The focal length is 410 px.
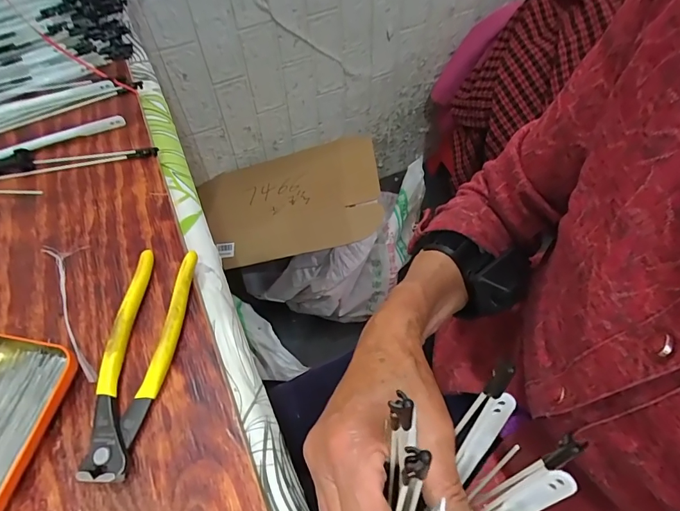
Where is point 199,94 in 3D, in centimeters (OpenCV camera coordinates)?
(-33.1, -37.9, 96.3)

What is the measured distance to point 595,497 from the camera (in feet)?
1.027

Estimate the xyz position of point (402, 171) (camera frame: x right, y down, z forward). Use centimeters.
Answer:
(23.8, -32.1, 155.5)

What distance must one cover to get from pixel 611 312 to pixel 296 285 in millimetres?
789

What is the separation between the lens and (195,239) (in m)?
0.388

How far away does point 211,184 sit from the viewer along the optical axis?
1.123m

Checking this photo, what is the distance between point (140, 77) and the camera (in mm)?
542

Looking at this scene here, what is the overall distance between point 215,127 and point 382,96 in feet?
1.656

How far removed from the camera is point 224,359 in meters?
0.311

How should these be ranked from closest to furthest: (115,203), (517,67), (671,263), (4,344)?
1. (671,263)
2. (4,344)
3. (115,203)
4. (517,67)

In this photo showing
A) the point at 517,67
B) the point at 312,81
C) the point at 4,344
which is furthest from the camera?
the point at 312,81

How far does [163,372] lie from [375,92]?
109.9 cm

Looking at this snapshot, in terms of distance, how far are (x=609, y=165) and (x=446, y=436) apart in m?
0.173

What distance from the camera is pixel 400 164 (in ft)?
4.988

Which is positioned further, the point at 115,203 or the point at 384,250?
the point at 384,250

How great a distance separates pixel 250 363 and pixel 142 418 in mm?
83

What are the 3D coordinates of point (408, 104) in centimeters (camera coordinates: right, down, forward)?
(21.8, -47.8, 129.3)

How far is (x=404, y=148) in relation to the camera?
145.9 centimetres

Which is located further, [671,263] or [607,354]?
[607,354]

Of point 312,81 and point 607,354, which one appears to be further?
point 312,81

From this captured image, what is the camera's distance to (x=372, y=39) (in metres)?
1.061

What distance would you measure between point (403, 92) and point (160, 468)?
1.215 metres

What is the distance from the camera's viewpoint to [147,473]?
258 millimetres
